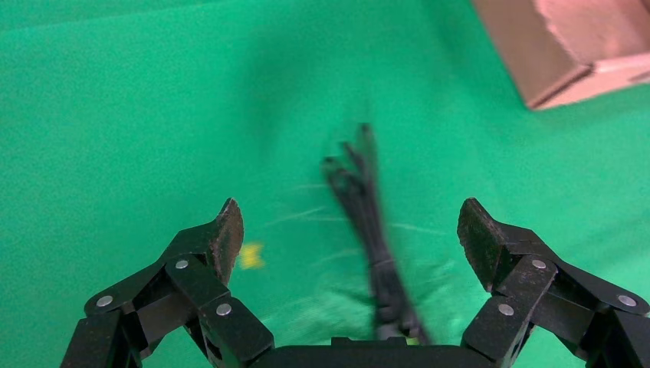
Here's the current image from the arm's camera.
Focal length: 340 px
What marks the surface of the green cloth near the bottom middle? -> Wrinkles and creases
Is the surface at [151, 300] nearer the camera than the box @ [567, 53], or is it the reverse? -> The surface at [151, 300].
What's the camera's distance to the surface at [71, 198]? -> 0.174 m.
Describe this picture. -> A black gripper with its two fingers apart is over a green cloth, with a bundle of dark cables between them and part of a cardboard box in the top right corner.
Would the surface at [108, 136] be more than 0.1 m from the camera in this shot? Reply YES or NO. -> YES.
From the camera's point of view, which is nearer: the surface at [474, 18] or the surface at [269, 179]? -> The surface at [269, 179].
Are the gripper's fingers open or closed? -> The gripper's fingers are open.
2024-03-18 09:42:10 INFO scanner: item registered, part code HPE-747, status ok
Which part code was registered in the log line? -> The part code registered was HPE-747.
